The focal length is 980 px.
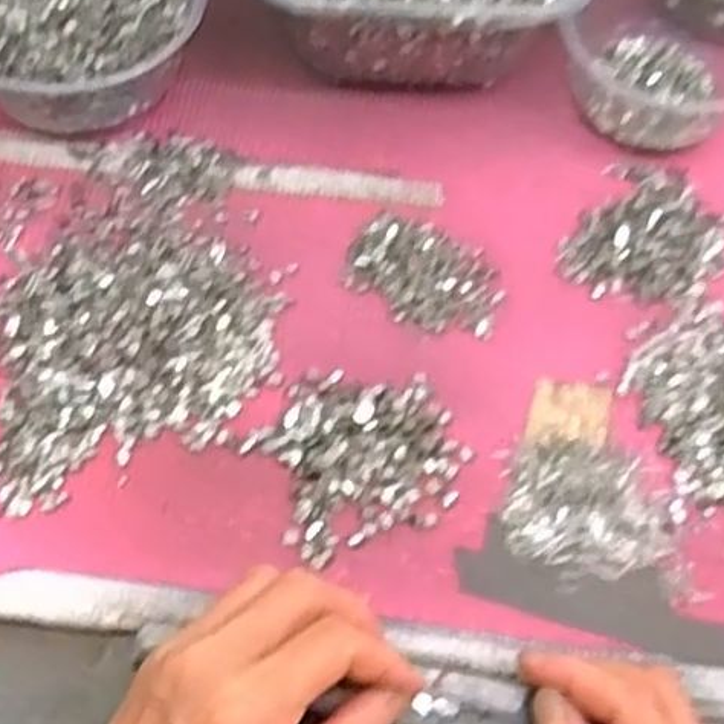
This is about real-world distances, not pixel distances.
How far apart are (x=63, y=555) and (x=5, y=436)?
0.194 feet

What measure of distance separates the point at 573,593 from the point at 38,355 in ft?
0.826

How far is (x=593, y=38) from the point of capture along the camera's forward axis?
1.774 ft

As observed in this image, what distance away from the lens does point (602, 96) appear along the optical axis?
0.520 metres

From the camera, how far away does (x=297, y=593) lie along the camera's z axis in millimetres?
342

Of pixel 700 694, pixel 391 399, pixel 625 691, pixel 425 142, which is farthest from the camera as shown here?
pixel 425 142

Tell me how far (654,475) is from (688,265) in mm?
113

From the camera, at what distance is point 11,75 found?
1.497 ft

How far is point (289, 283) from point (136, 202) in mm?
89

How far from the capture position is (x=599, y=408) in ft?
1.455

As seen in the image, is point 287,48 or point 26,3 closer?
point 26,3

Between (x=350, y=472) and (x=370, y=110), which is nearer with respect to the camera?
(x=350, y=472)

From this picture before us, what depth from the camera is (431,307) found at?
1.517ft

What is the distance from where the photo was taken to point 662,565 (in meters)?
0.408

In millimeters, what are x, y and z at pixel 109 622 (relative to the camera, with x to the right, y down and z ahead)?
(-100, 102, 392)

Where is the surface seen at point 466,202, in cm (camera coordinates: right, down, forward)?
(5.4, -8.2, 50.1)

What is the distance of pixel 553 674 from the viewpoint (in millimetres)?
351

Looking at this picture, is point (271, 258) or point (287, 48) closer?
point (271, 258)

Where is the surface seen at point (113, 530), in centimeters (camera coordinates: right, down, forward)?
(-10.2, 6.9, 40.8)

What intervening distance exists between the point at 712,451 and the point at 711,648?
0.085 meters

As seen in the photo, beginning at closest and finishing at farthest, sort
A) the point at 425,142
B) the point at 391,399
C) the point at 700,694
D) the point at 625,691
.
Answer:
the point at 625,691
the point at 700,694
the point at 391,399
the point at 425,142

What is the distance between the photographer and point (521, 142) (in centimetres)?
52.2

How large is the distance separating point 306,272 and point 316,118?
10.5 cm
